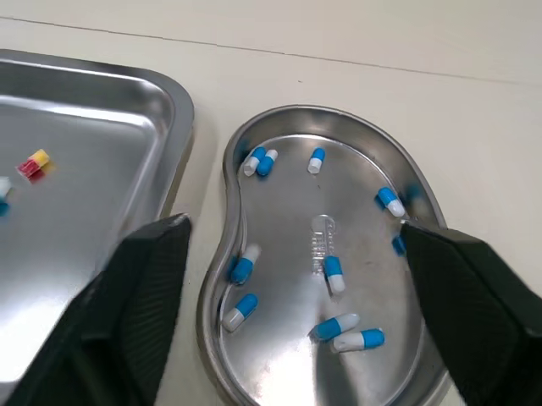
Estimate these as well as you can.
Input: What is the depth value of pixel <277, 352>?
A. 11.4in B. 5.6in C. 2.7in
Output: B. 5.6in
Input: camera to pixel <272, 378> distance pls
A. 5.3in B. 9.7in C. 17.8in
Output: A. 5.3in
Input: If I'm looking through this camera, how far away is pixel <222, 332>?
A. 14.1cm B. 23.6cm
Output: A. 14.1cm
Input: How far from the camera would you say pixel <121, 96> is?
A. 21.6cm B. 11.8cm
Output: A. 21.6cm
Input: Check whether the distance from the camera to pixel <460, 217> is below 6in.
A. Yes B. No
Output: B. No
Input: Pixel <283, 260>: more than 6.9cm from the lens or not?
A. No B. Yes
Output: B. Yes
